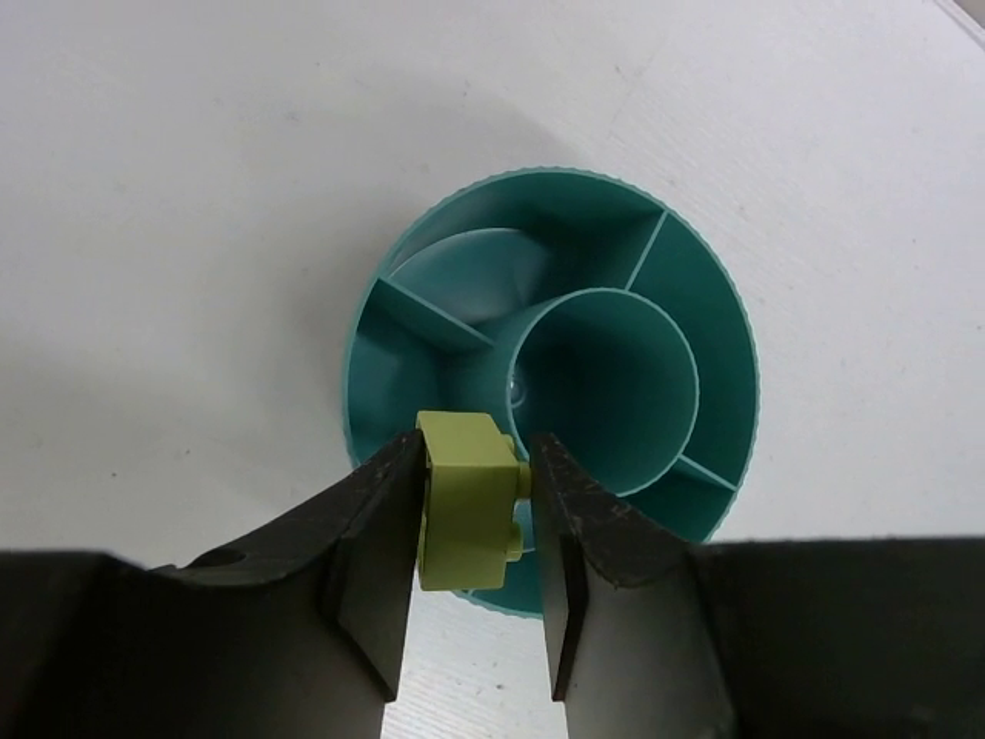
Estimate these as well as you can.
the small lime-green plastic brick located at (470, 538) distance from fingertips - 25 millimeters
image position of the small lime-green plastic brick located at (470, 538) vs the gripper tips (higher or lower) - lower
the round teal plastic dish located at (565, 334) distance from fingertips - 96 millimeters
